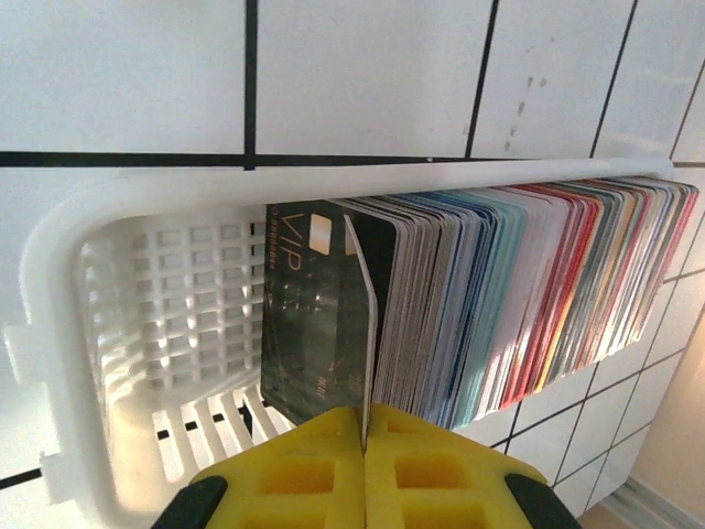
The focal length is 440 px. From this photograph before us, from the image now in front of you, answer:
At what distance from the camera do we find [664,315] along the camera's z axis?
0.40 metres

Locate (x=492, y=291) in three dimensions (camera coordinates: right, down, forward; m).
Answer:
(0.045, 0.007, 0.139)

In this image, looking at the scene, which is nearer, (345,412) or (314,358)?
(345,412)

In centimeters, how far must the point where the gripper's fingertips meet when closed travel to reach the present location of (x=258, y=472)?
3.2

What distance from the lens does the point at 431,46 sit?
0.16 m

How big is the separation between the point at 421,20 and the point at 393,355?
0.12 m

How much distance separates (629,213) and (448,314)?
0.10 metres

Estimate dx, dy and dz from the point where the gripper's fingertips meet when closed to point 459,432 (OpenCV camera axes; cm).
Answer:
(6.6, 6.9, 18.2)

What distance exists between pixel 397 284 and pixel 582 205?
83mm

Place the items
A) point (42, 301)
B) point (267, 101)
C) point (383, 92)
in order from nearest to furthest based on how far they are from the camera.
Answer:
point (42, 301), point (267, 101), point (383, 92)

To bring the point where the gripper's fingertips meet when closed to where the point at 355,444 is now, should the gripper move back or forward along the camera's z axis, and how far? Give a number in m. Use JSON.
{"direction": "back", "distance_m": 0.021}

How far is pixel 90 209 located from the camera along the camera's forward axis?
85 millimetres

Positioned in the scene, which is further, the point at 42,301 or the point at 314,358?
the point at 314,358

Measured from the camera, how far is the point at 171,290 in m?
0.14

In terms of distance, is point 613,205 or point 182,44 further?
point 613,205

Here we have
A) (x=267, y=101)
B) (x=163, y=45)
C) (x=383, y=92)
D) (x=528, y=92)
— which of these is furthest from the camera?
(x=528, y=92)

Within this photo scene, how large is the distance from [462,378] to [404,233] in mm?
66

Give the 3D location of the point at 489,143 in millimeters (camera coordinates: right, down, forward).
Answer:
(62, -57, 196)

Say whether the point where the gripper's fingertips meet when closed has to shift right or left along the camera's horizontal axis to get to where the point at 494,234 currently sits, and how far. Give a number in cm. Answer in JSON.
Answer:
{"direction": "right", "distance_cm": 4.0}

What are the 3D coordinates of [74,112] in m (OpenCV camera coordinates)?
(-0.071, -0.040, 0.110)

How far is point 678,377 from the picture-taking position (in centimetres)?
51.0

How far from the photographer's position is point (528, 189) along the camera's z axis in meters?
0.16

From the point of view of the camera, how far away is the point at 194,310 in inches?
5.79

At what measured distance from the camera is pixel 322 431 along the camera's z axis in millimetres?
79

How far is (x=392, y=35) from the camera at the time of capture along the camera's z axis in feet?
0.50

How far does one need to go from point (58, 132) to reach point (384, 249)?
88mm

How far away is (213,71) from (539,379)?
16.7cm
